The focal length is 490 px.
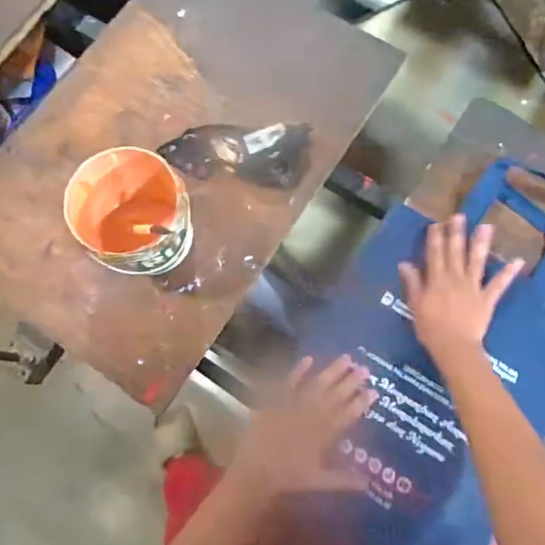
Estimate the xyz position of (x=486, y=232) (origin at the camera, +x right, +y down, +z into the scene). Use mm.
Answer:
(266, -50, 602)

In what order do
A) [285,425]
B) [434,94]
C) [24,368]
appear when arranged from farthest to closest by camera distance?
[434,94] → [24,368] → [285,425]

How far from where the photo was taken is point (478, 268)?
1.952 ft

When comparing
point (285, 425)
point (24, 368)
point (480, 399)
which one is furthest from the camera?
point (24, 368)

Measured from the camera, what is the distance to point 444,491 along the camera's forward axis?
1.810 ft

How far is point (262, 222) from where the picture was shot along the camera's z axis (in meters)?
0.636

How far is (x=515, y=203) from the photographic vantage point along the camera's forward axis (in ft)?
2.083

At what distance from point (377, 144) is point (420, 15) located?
519 millimetres

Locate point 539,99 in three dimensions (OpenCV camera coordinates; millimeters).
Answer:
(732, -474, 1331)

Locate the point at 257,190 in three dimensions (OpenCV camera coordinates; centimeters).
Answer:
(-2.0, -10.8, 64.1)

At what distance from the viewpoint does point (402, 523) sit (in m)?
0.545

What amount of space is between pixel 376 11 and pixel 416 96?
0.384 meters

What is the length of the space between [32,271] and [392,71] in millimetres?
578

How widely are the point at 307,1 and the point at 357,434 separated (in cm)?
64.8

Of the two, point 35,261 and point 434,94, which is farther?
point 434,94

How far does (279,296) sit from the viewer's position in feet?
4.064

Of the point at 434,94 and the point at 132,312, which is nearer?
the point at 132,312

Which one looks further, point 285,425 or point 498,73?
point 498,73

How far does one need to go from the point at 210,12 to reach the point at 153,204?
0.380m

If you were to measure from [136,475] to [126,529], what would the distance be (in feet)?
0.571

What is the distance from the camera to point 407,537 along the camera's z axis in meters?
0.539

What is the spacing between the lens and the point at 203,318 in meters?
0.613

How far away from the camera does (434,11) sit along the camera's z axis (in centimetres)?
135.6
